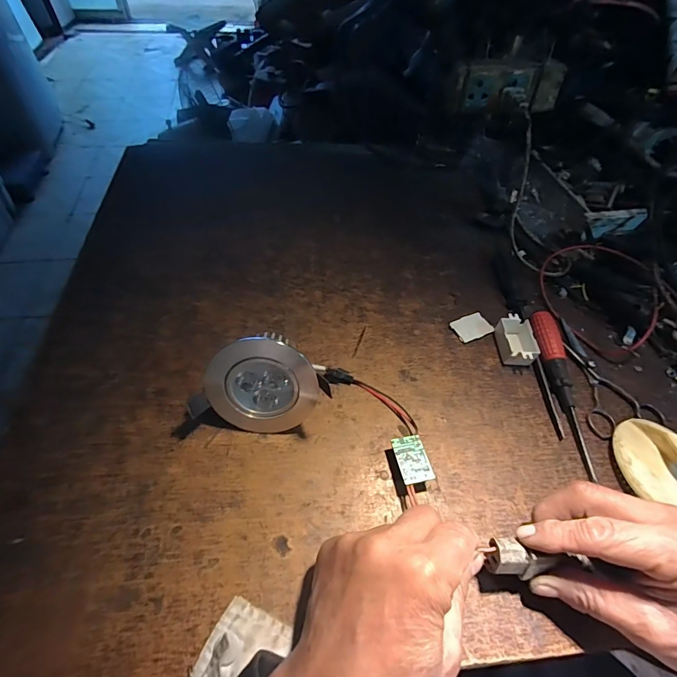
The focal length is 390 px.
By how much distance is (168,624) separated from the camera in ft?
0.773

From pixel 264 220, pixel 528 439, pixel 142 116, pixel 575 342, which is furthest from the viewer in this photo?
pixel 142 116

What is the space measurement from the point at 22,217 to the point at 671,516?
2095mm

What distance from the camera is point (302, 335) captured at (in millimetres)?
374

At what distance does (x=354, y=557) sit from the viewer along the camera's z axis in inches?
8.48

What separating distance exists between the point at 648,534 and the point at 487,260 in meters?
0.312

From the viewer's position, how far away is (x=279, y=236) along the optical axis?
452 millimetres

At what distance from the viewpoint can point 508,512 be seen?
0.295m

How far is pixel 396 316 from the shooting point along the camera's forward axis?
1.313 ft

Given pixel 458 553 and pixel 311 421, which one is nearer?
pixel 458 553

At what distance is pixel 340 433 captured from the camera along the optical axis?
32.0cm

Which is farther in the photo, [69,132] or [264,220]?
[69,132]

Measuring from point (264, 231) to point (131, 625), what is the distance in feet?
1.208

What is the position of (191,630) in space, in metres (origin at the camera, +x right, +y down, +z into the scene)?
(-0.088, 0.175, 0.236)

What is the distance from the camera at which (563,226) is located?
0.503m

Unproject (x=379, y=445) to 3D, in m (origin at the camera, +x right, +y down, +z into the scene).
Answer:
(0.033, 0.086, 0.317)

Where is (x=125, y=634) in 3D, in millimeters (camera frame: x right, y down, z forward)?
(-124, 173, 230)

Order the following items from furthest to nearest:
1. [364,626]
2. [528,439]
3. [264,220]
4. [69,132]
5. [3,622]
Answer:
[69,132]
[264,220]
[528,439]
[3,622]
[364,626]

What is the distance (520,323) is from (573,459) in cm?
13.3

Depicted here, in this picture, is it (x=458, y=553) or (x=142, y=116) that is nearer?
(x=458, y=553)

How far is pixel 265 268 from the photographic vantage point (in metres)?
0.421

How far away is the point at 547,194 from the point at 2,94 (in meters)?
2.133

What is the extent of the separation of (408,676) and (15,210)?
2052mm
